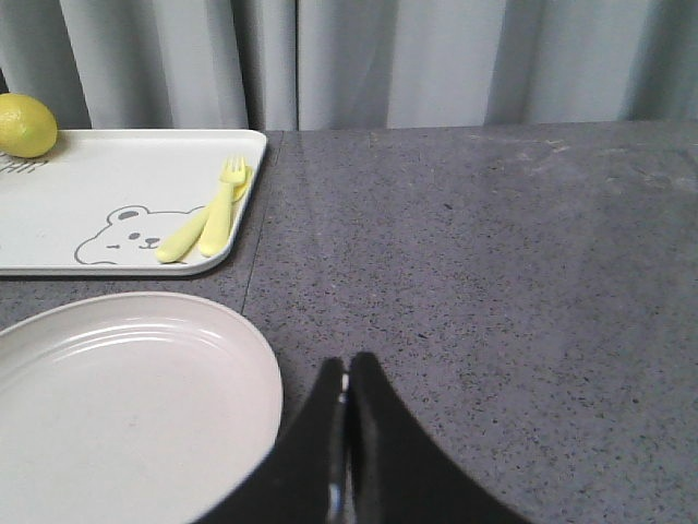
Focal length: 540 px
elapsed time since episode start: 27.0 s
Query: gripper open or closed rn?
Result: looks closed
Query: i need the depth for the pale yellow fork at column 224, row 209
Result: Maybe 47.0 cm.
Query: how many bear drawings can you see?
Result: There's one bear drawing, on the tray.
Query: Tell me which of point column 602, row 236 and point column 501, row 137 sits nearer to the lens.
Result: Point column 602, row 236 is nearer the lens.
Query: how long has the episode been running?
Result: It's been running for 27.0 s.
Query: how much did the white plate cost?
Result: can't tell from the photo
